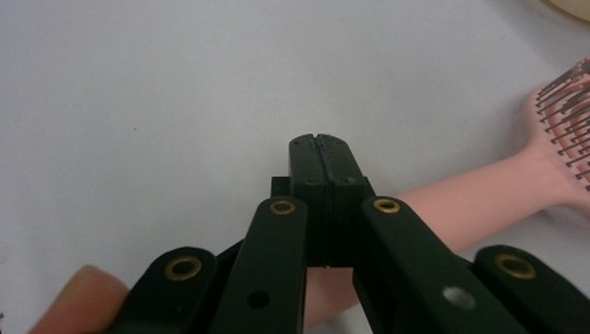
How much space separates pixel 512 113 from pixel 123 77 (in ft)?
0.59

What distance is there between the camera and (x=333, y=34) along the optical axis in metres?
0.15

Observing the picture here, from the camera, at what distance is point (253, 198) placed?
12.3cm

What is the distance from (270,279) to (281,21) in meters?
0.14

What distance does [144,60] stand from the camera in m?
0.14

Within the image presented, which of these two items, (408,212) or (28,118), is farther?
(28,118)

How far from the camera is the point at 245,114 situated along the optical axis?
13.5cm

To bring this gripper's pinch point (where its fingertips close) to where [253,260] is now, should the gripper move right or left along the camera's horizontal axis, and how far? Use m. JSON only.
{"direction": "left", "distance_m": 0.017}

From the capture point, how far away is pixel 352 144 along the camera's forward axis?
0.430 feet

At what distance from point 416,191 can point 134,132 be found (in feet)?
0.39

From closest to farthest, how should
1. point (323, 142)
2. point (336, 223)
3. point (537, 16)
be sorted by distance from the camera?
1. point (336, 223)
2. point (323, 142)
3. point (537, 16)

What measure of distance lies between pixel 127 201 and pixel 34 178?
42mm

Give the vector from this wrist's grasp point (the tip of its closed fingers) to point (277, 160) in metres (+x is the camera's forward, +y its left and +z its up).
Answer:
(0.016, 0.016, 0.009)

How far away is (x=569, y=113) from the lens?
11.4cm

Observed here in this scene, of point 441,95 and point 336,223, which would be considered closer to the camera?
point 336,223

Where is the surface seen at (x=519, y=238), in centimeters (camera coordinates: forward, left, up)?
(11.8, -8.8, -2.8)

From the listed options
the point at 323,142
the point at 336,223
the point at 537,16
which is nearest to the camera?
the point at 336,223

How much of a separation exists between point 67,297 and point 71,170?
97mm

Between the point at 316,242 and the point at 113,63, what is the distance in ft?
0.43

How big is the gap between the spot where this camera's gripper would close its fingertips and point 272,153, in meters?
0.03

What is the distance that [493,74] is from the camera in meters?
0.14

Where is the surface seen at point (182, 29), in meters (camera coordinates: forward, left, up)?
(0.151, 0.056, 0.069)

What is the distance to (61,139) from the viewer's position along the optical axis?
0.429 feet

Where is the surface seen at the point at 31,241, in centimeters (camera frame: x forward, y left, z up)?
(11.6, 10.2, -2.9)

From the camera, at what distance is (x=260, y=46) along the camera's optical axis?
148mm

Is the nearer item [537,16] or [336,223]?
[336,223]

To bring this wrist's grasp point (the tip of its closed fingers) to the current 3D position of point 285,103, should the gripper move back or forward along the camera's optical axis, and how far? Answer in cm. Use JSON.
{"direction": "forward", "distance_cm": 2.5}
